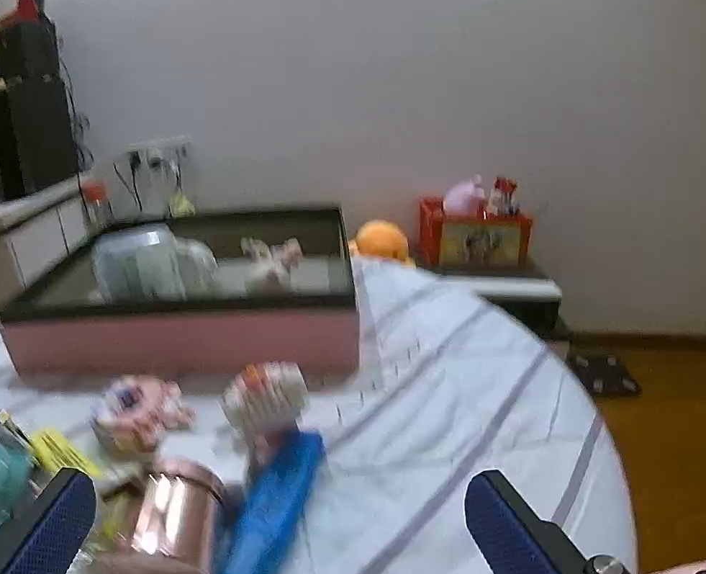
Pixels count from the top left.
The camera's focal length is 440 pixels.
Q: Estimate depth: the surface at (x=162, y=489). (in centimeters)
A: 15.4 cm
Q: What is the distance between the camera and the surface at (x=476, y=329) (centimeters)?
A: 34.7 cm
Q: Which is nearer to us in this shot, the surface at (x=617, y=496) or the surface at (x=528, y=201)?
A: The surface at (x=617, y=496)
